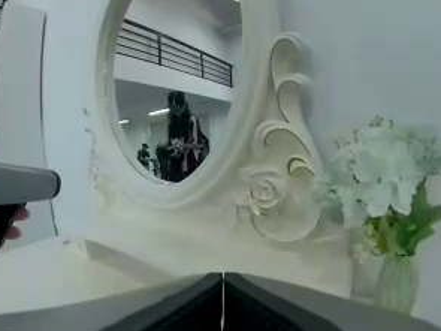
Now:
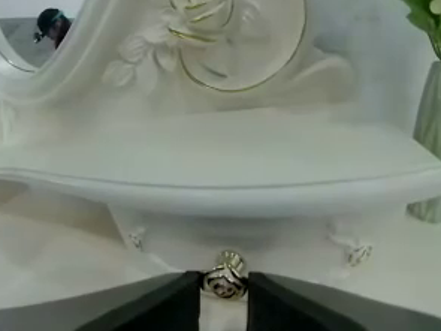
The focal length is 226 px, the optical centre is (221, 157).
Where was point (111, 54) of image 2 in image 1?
[211, 199]
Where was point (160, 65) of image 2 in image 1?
[239, 215]
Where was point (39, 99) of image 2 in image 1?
[157, 205]
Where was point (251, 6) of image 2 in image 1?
[294, 200]
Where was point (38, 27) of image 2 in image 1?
[157, 150]
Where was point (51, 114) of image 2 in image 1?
[160, 213]
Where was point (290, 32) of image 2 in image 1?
[312, 218]
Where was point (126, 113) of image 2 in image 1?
[214, 231]
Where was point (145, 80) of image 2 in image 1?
[229, 219]
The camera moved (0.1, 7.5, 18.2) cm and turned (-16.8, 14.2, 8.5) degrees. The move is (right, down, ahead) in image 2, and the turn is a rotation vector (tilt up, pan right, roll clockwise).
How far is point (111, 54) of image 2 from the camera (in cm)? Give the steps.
In image 1: (211, 199)
Lens distortion: too large to triangulate
Estimated depth ~ 21.5 cm
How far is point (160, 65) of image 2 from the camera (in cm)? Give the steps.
In image 1: (239, 215)
Lens distortion: too large to triangulate
Estimated depth ~ 20.4 cm
